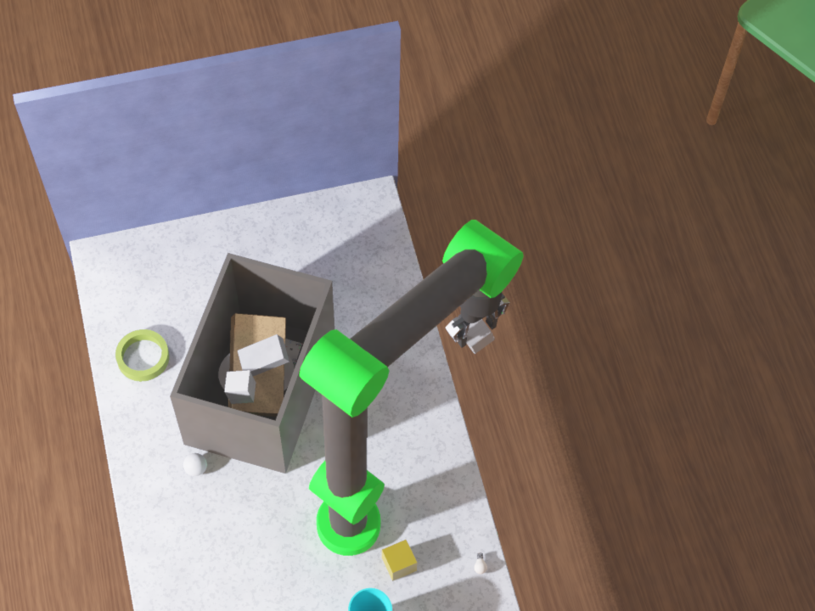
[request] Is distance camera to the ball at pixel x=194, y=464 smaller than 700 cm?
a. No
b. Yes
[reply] b
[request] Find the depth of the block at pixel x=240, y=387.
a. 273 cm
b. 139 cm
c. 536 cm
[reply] a
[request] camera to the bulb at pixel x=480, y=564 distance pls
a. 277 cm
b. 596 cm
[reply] a
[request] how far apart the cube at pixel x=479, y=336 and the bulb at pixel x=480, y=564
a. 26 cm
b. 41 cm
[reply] b
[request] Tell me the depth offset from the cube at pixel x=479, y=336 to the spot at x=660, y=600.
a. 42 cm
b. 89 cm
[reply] b
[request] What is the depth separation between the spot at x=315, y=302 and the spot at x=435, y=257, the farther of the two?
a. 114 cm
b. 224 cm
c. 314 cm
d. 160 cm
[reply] a
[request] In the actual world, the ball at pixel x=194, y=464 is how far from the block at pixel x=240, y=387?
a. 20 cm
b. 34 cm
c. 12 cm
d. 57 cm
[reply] a
